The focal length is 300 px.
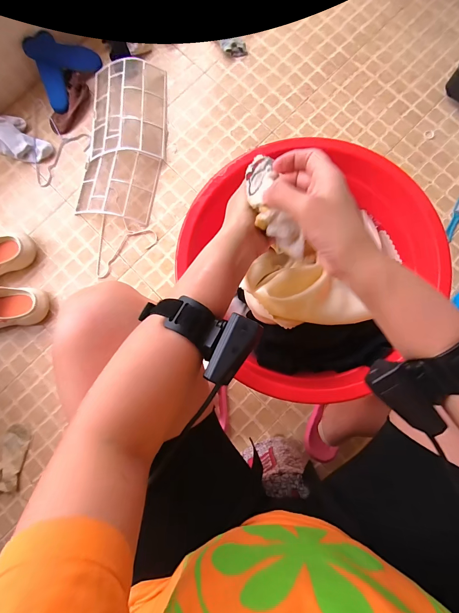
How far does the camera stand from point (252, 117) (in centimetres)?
90.8

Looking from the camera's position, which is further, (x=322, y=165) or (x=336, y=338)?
(x=336, y=338)

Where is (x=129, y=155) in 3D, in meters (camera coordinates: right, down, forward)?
(-0.313, -0.469, 0.919)

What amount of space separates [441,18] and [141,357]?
4.534 ft

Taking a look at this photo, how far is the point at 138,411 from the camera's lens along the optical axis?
0.810 ft

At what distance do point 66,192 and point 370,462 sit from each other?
1045 millimetres

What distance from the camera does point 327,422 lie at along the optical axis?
66.3cm

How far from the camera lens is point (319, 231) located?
250mm

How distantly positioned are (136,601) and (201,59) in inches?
51.80

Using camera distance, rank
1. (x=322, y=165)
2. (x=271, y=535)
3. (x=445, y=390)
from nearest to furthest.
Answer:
1. (x=445, y=390)
2. (x=322, y=165)
3. (x=271, y=535)

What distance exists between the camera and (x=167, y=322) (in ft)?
0.928

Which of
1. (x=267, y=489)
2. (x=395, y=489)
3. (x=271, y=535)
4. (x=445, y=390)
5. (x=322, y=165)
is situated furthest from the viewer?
(x=267, y=489)

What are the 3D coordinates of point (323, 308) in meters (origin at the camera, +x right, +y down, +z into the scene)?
(0.128, 0.002, 0.404)

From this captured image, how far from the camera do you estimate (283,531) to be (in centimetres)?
30.6

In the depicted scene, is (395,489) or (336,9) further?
(336,9)

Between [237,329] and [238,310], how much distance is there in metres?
0.207

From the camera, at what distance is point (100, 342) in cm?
29.3

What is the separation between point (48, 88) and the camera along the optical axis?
932 millimetres

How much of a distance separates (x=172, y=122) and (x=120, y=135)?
17.1 cm

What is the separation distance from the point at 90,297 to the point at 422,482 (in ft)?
1.513

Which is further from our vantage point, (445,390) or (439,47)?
(439,47)

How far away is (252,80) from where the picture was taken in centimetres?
93.4

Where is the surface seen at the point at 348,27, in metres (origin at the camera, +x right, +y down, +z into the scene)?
(0.381, -0.893, 0.946)
